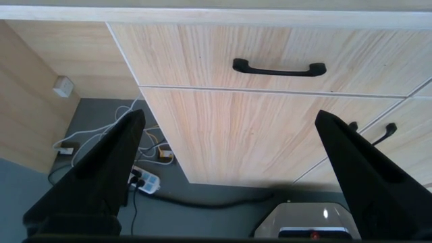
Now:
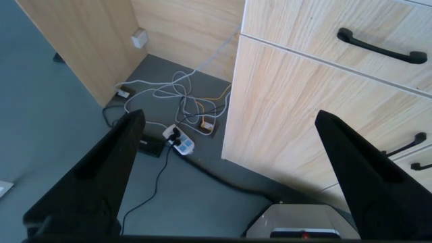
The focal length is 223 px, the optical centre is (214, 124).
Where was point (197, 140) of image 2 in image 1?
[160, 172]
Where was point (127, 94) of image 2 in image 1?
[71, 149]
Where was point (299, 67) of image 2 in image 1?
[214, 100]
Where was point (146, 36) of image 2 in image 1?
[70, 83]
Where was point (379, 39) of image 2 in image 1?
[275, 60]
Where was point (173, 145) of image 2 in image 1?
[138, 187]
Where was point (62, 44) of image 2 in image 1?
out of view
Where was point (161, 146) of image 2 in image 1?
[125, 193]
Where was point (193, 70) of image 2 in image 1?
[133, 101]
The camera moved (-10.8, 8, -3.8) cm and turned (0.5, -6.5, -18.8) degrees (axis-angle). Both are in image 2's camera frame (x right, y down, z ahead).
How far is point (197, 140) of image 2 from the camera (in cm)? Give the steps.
In image 1: (160, 172)
Lens distortion: small
Corrected for the turn = (160, 172) rotated by (-0.5, 6.5, 18.8) degrees = (173, 157)
Shift in x = 173 - 197 = -24 px
Pixels from centre = 173 - 214 = -41 px
Depth = (focal length × move right - pixels from centre × move ahead) / shift = (223 × (-10.8) - (-41) × (-3.8)) / (-24) = (-2408.4 - 155.8) / (-24) = -2564.2 / (-24) = 106.8 cm
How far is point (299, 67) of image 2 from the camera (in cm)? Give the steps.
In image 1: (214, 100)
Lens distortion: small
Corrected for the turn = (214, 100) rotated by (-0.5, 6.5, 18.8) degrees = (246, 107)
Shift in x = 246 - 299 = -53 px
Pixels from centre = 246 - 214 = 32 px
Depth = (focal length × move right - pixels from centre × move ahead) / shift = (223 × (-10.8) - 32 × (-3.8)) / (-53) = (-2408.4 - (-121.6)) / (-53) = -2286.8 / (-53) = 43.1 cm
